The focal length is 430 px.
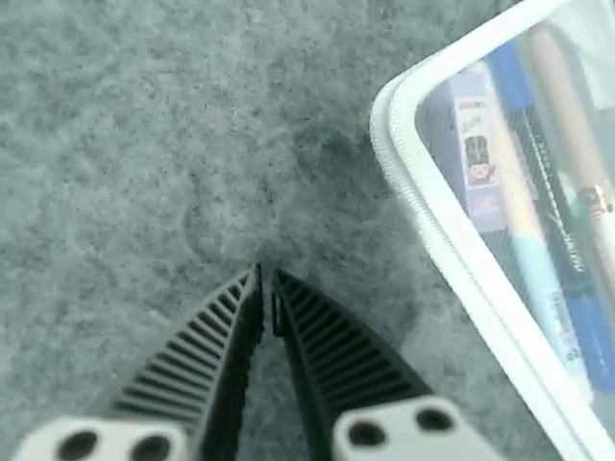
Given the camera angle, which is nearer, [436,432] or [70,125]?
[436,432]

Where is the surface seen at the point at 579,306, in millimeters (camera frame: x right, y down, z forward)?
(106, 29, 169)

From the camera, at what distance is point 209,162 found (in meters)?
0.160

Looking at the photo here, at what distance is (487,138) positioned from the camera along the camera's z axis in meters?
0.169

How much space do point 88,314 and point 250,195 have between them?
0.068 metres

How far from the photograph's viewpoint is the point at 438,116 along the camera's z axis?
16.5 centimetres

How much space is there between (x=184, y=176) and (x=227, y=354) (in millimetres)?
81

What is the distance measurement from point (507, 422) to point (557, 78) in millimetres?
139

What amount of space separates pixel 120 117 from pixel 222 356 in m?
0.103

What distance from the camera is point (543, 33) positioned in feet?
0.589

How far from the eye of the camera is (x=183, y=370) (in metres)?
0.093

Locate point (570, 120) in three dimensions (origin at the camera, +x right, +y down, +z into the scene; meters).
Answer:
(0.108, -0.046, 0.177)

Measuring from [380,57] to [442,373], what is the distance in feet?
0.420

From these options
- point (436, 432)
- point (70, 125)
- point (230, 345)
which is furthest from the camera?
point (70, 125)

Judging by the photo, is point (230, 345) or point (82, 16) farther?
point (82, 16)

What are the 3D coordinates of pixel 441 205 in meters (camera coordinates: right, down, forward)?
(0.048, -0.010, 0.156)

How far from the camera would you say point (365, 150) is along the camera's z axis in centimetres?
17.2

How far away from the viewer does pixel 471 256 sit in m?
0.157

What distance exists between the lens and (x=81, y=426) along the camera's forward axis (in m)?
0.073

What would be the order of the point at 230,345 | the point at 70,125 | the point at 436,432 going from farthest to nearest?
the point at 70,125, the point at 230,345, the point at 436,432

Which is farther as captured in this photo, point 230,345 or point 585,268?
point 585,268

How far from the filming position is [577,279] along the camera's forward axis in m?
0.170

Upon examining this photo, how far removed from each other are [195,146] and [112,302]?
62 millimetres
